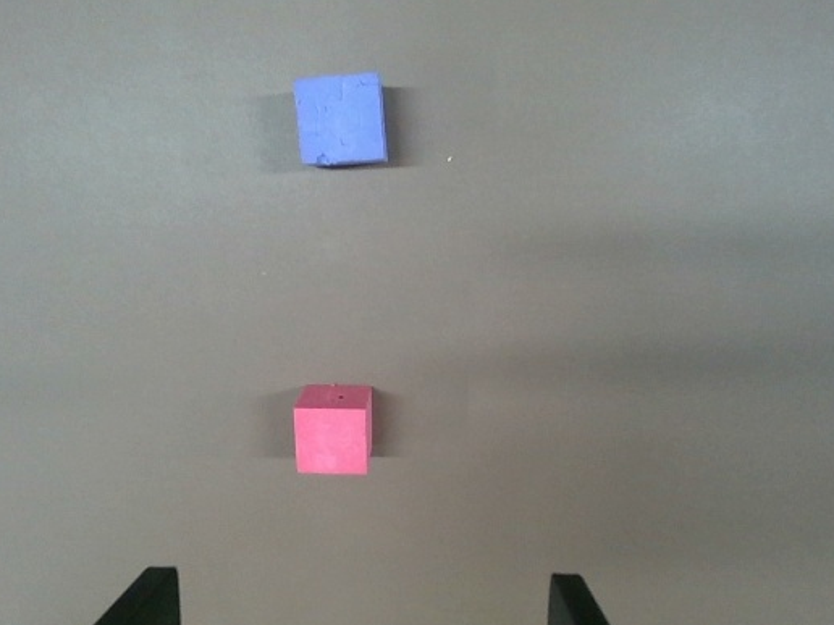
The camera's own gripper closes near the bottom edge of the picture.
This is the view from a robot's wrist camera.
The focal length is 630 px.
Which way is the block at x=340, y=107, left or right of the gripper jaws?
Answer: Left, I think.
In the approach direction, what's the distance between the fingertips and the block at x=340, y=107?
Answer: 30.2cm ahead.
